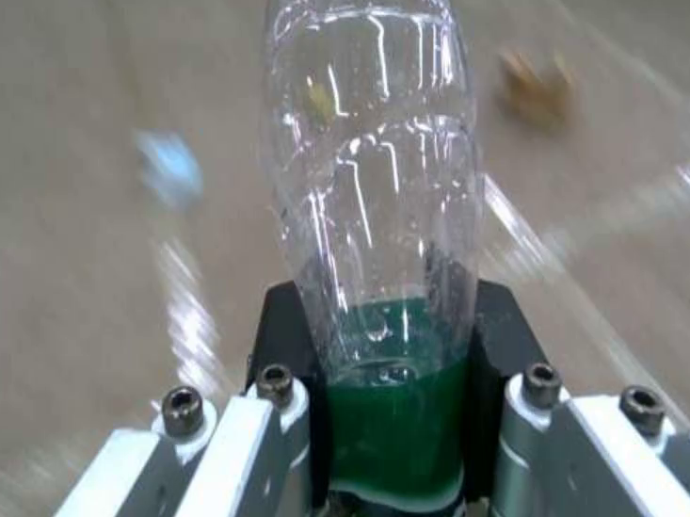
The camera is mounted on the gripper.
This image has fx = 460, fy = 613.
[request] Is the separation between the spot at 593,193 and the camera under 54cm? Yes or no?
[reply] no
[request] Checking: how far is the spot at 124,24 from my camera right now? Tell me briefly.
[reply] 107.8cm.
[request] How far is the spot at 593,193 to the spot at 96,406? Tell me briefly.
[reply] Just about 84.1cm.
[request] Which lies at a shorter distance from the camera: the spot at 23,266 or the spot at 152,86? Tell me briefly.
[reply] The spot at 23,266 is closer.
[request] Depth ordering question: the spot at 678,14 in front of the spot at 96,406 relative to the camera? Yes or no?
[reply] no
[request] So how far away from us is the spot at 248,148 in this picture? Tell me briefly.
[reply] I'd estimate 85.0cm.
